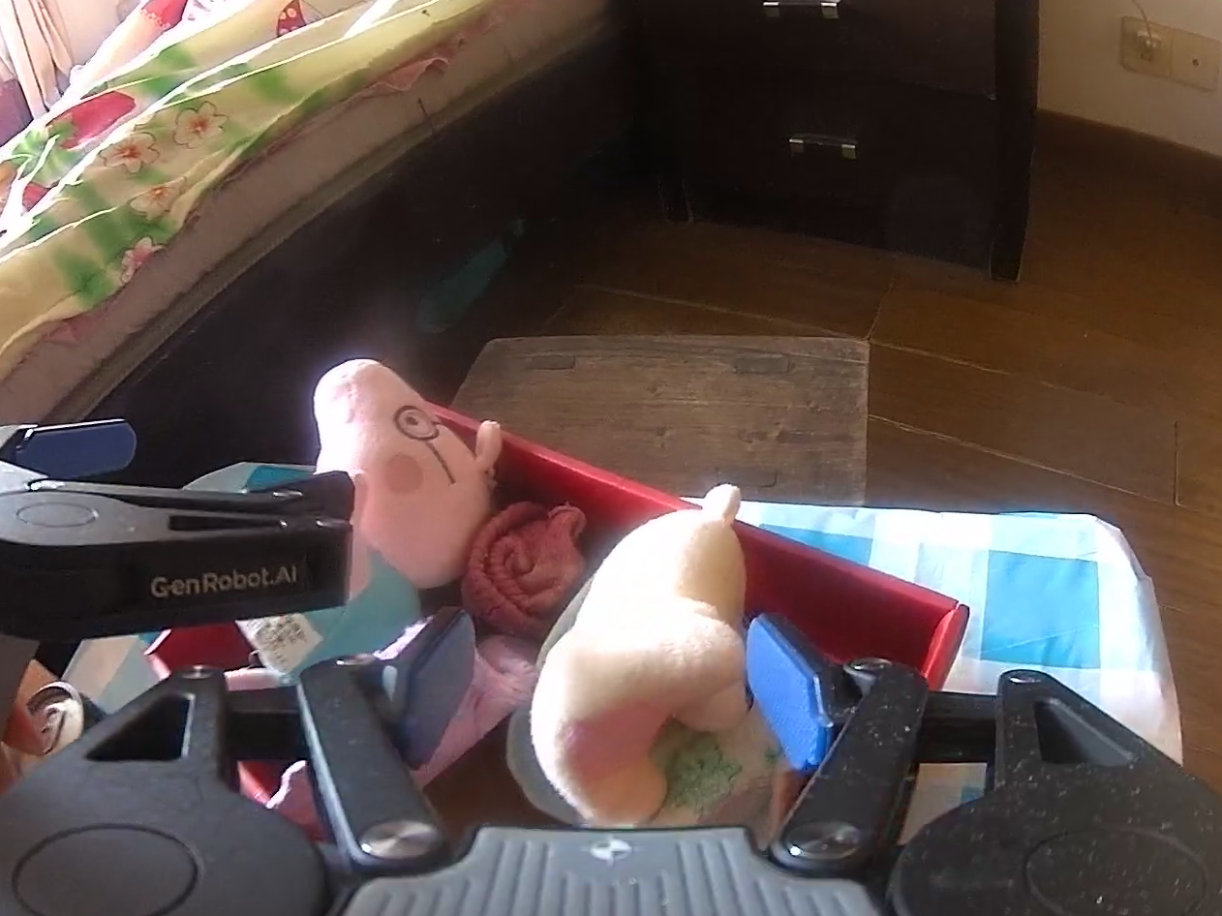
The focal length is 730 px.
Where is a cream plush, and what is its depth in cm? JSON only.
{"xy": [649, 654], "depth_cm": 17.6}
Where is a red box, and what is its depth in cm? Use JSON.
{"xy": [853, 609], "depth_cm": 23.1}
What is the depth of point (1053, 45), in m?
0.813
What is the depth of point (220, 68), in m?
0.532
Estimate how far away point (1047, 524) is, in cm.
28.3
